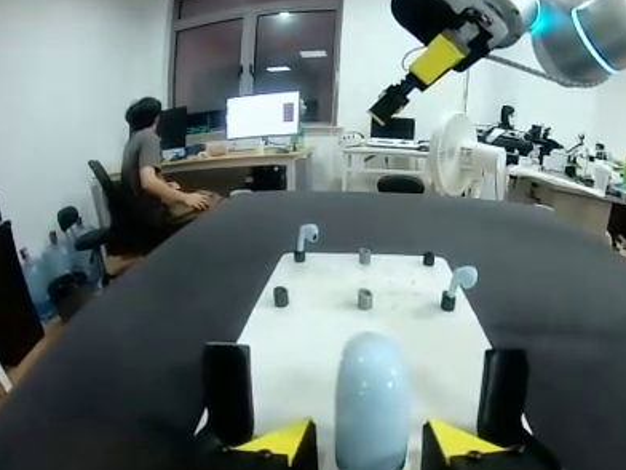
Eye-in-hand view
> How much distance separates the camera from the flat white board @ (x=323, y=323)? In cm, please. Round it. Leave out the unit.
21
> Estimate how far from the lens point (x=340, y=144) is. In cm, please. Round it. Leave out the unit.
215
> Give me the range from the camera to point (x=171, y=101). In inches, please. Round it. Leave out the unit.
115
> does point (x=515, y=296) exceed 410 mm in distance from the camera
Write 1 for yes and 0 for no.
0
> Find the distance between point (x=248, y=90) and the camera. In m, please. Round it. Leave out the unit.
2.80
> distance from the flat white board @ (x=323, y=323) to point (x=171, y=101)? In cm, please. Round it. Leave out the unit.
335
